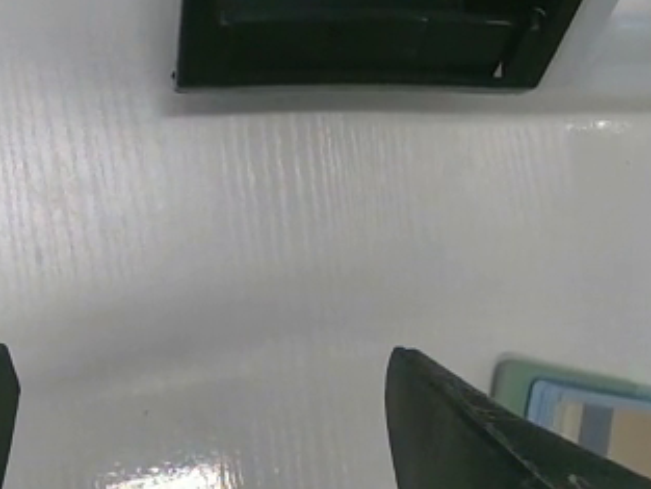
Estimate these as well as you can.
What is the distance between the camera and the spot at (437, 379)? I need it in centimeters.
12.3 cm
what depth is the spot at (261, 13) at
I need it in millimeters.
232 mm
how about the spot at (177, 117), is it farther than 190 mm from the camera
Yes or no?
Yes
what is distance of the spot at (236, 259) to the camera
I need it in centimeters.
27.4 cm
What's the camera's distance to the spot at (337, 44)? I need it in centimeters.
24.5 cm
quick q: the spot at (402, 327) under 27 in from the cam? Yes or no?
Yes
